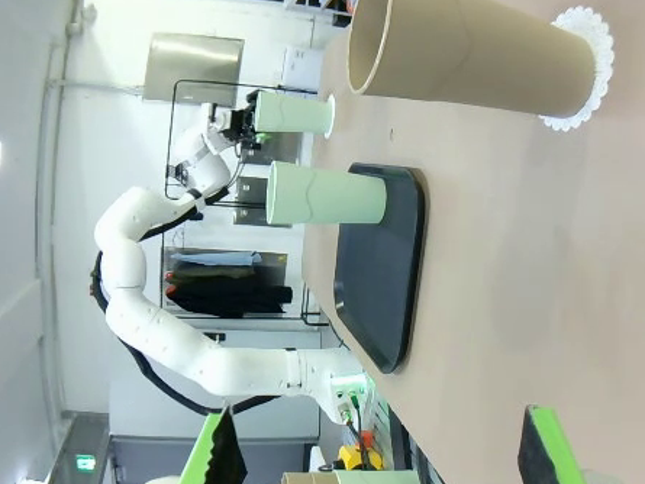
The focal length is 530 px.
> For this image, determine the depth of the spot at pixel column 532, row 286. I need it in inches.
15.1 in
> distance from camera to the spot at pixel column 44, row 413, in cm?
398.1 cm
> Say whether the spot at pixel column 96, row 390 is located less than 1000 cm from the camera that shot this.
Yes
